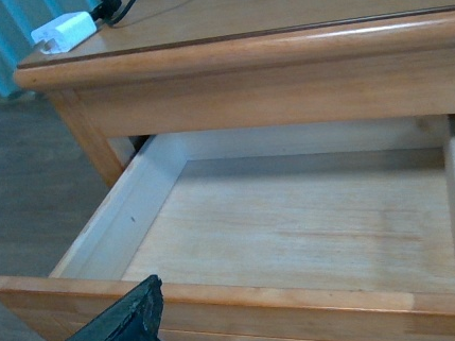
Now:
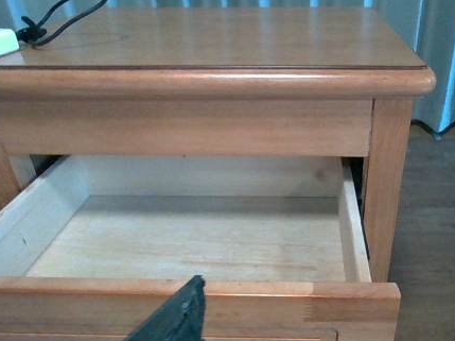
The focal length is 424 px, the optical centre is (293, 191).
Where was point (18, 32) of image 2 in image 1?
[93, 11]
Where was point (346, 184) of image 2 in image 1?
[453, 142]
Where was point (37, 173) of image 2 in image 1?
[136, 149]
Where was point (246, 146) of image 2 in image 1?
[334, 111]
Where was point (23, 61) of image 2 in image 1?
[103, 44]
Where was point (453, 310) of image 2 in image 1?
out of view
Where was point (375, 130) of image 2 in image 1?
out of view
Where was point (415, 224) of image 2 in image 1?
out of view
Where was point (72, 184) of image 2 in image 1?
[169, 154]
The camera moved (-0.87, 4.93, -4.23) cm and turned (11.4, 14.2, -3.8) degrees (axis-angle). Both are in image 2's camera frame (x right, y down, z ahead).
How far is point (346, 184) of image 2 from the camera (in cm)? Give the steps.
In image 1: (453, 142)
Lens distortion: small
Without the rotation = (453, 142) rotated by (-11.4, -14.2, 3.8) degrees = (341, 234)
Shift in y = 234 - 184 = 50 px
Pixels from centre = 234 - 191 = 43 px
Depth = (focal length * move down - pixels from centre * move ahead) / shift = (424 * 4.93 - 43 * (-4.23)) / 50 = (2090.32 - (-181.89)) / 50 = 2272.21 / 50 = 45.4 cm
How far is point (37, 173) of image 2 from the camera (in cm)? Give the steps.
In image 1: (136, 149)
Lens distortion: small
Without the rotation = (136, 149) rotated by (-11.4, -14.2, 3.8) degrees = (3, 219)
Shift in y = 219 - 173 = 46 px
Pixels from centre = 219 - 191 = 28 px
Depth = (focal length * move down - pixels from centre * move ahead) / shift = (424 * 4.93 - 28 * (-4.23)) / 46 = (2090.32 - (-118.44)) / 46 = 2208.76 / 46 = 48.0 cm
